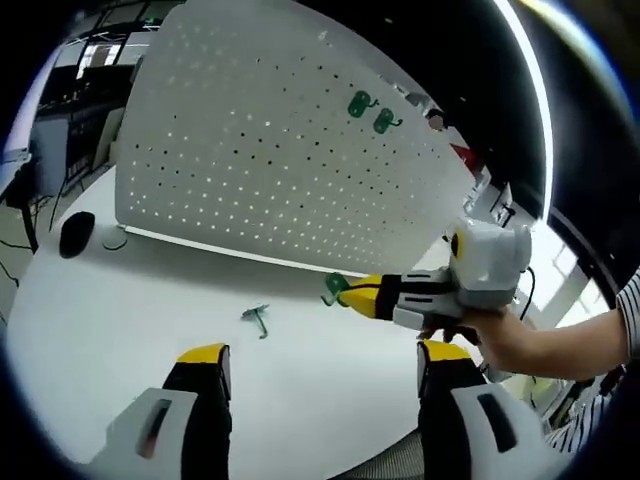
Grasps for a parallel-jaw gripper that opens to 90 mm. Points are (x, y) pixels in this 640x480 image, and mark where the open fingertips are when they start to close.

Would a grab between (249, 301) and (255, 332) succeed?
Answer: Yes

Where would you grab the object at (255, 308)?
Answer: [[242, 305], [271, 321]]

